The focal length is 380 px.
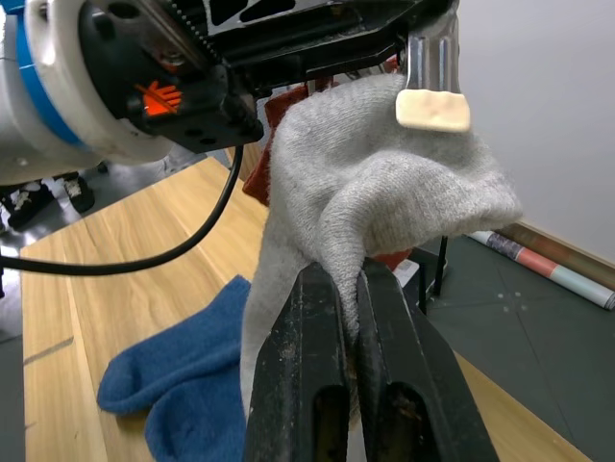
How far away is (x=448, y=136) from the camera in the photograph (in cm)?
9.7

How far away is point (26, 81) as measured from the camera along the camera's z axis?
112 millimetres

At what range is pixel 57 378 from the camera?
33.5cm

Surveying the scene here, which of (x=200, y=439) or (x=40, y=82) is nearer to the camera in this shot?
(x=40, y=82)

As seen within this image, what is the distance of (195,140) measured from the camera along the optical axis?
121 millimetres

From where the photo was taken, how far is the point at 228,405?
273 mm

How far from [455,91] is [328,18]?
0.125 feet

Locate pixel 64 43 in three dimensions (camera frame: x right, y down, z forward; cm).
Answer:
(-6.6, -5.0, 10.1)

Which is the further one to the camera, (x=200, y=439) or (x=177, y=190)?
(x=177, y=190)

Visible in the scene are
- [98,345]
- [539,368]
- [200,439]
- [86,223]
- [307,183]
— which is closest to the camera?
[307,183]

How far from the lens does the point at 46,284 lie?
17.49 inches

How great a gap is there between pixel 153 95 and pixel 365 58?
6.2cm

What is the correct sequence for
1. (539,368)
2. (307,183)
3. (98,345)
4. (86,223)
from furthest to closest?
(539,368), (86,223), (98,345), (307,183)

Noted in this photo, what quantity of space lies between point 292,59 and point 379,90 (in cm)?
2.6

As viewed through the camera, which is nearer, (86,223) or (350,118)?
(350,118)

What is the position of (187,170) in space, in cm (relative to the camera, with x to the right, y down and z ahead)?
(-19.1, -9.1, 59.6)

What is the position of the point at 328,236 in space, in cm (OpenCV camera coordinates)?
(0.5, 0.2, 8.9)

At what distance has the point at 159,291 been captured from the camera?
395 millimetres

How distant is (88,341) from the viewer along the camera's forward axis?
0.361m

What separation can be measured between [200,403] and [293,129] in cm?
24.2

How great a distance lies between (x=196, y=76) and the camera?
10.1 centimetres

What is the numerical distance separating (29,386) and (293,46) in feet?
1.285

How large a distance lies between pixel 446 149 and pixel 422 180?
0.014m
